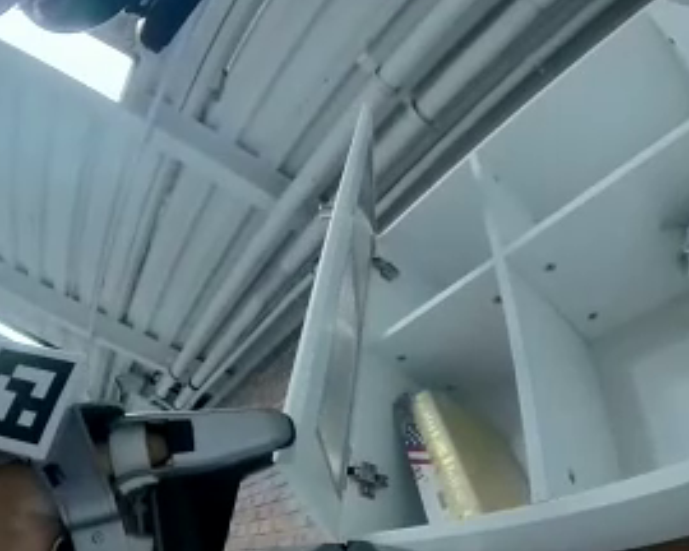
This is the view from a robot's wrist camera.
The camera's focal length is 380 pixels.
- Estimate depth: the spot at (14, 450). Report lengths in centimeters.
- 13.9 centimeters
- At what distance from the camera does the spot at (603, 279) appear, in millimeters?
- 474 millimeters
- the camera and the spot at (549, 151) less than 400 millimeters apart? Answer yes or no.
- no
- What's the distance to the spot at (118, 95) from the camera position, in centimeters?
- 133.5 centimeters
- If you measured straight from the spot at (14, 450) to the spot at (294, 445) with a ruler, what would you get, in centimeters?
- 15.8 centimeters
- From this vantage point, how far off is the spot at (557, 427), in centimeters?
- 32.4 centimeters
